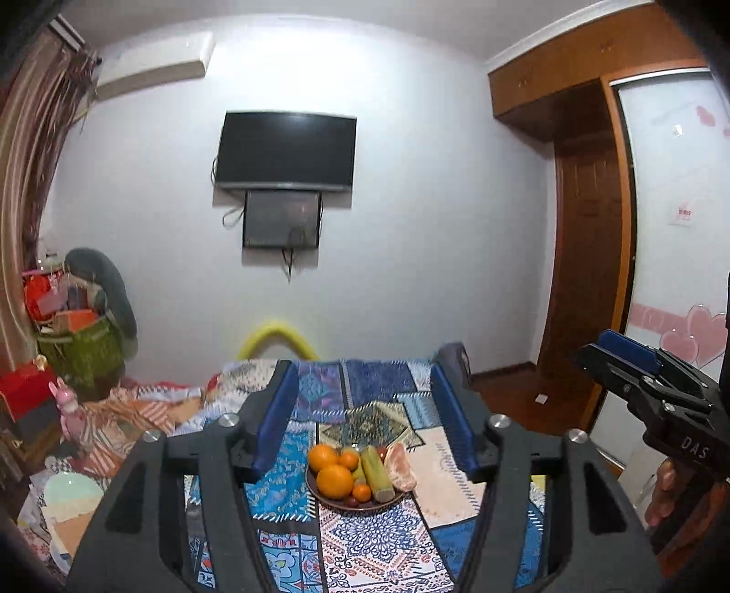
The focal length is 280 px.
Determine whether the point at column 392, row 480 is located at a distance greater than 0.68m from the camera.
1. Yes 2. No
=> 2
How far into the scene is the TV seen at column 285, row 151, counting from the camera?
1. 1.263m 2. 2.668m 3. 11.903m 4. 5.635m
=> 1
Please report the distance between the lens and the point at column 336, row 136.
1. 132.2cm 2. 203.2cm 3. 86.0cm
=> 1
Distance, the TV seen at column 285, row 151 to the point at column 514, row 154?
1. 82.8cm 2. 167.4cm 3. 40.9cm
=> 2
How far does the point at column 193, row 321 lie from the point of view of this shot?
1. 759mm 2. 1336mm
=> 2
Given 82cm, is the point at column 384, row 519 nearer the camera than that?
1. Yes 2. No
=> 1
